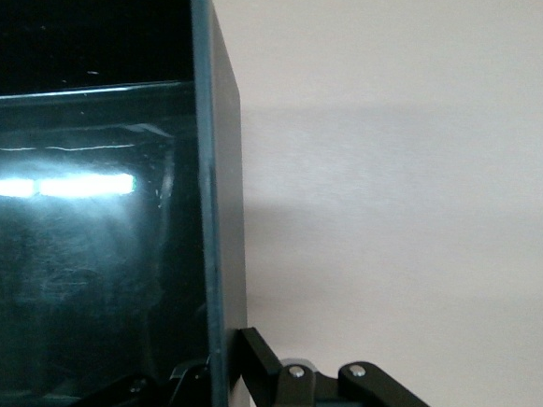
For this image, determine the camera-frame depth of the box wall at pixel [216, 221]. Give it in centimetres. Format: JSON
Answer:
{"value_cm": 9.1}
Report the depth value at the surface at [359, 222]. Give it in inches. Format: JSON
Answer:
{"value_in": 9.6}
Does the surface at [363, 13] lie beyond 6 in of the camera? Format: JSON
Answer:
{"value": true}
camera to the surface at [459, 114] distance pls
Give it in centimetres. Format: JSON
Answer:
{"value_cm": 24.5}
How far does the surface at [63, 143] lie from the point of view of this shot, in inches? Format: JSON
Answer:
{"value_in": 7.6}
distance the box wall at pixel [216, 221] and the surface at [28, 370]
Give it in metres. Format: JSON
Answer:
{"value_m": 0.190}
